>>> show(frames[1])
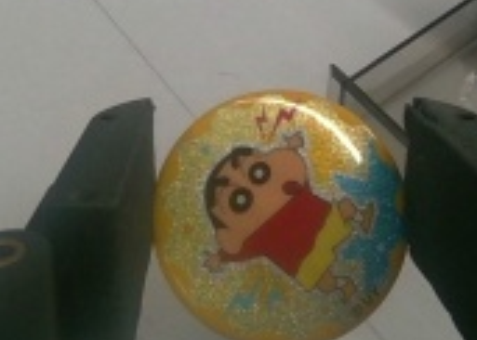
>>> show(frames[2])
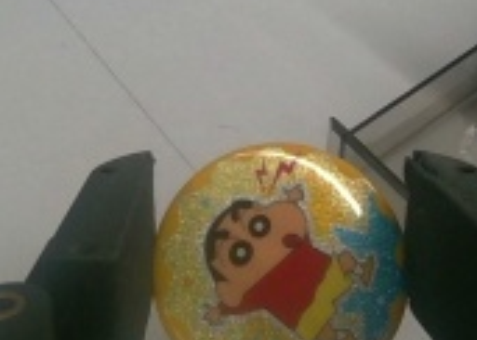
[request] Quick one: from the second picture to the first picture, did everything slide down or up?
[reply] up
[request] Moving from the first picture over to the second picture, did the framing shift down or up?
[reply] up
